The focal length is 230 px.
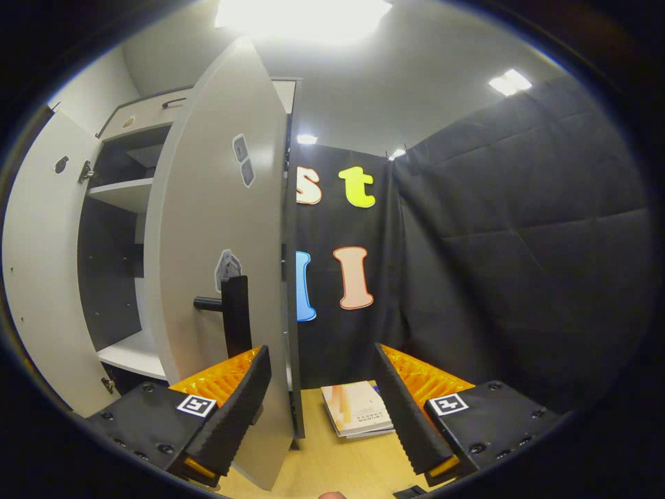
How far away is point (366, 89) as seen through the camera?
1185mm

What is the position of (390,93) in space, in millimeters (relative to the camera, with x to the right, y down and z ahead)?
(459, -1341, 1237)

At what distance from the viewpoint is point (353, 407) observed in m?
0.547

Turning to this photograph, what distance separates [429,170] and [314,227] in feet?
2.094

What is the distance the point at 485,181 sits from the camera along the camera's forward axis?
0.649m

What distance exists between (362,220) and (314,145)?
1.740 feet

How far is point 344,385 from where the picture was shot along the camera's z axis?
2.269 ft

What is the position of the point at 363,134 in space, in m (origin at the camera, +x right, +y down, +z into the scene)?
(0.206, -0.827, 1.232)

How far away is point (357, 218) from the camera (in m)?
1.073

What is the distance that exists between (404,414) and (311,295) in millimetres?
852

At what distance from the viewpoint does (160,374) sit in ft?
0.958

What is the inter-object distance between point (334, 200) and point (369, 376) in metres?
1.031

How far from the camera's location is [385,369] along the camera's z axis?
0.112 metres

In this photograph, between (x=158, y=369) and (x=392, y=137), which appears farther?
(x=392, y=137)

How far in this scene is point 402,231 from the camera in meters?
1.104

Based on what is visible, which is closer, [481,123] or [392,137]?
[481,123]

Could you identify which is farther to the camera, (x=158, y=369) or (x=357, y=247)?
(x=357, y=247)
